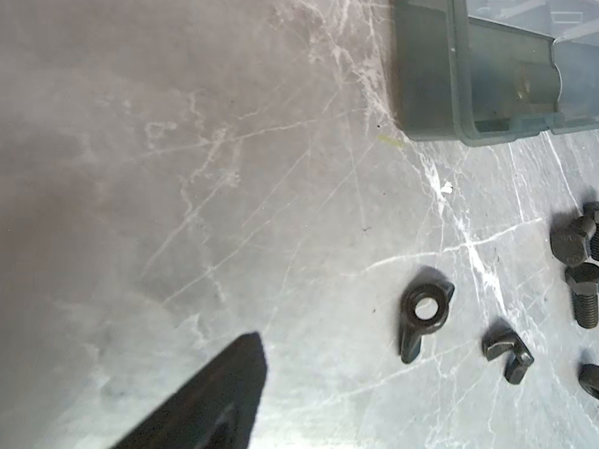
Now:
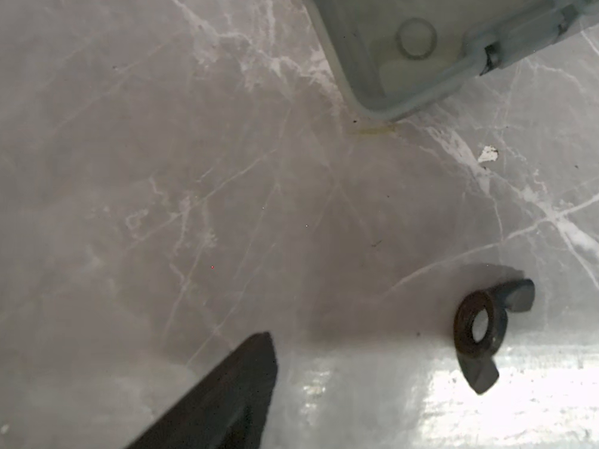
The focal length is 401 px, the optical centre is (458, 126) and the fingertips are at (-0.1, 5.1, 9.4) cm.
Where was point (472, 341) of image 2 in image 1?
[420, 320]
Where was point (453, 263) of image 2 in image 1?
[409, 260]
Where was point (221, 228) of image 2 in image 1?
[246, 172]
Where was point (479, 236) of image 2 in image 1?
[428, 244]
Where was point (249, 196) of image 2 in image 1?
[282, 152]
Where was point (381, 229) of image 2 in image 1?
[372, 218]
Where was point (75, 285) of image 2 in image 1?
[46, 176]
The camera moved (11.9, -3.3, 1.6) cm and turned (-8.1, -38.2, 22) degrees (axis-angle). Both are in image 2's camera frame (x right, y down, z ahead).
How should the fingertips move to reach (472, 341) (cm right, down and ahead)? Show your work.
In image 1: (420, 320)
Lens distortion: small
With the camera's turn undone = (420, 320) rotated by (8.1, 38.2, -22) degrees = (790, 233)
Shift in x = 790 - 472 = 318 px
Pixels from centre = 790 - 458 = 332 px
Depth = (focal length · move right - pixels from centre · move ahead) / shift = (401 · 11.9 - 332 · 1.6) / 318 = (4771.9 - 531.2) / 318 = 4240.7 / 318 = 13.3 cm
Right of the camera ≈ 0.4 cm
Down from the camera ≈ 6.7 cm
Offset = (right, down, depth) - fingertips = (0.4, 6.7, 13.3) - (-0.1, 5.1, 9.4) = (0.5, 1.6, 3.9) cm
Between the fingers? no
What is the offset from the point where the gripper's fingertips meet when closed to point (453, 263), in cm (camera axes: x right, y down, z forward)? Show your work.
In image 1: (409, 260)
Lens distortion: small
With the camera's turn undone = (409, 260) rotated by (8.1, 38.2, -22) degrees = (747, 171)
Shift in x = 747 - 453 = 294 px
Pixels from centre = 747 - 458 = 289 px
Depth = (focal length · move right - pixels from centre · move ahead) / shift = (401 · 11.9 - 289 · 1.6) / 294 = (4771.9 - 462.4) / 294 = 4309.5 / 294 = 14.7 cm
Right of the camera ≈ -0.2 cm
Down from the camera ≈ 4.7 cm
Offset = (right, down, depth) - fingertips = (-0.2, 4.7, 14.7) - (-0.1, 5.1, 9.4) = (-0.1, -0.4, 5.3) cm
Between the fingers? no
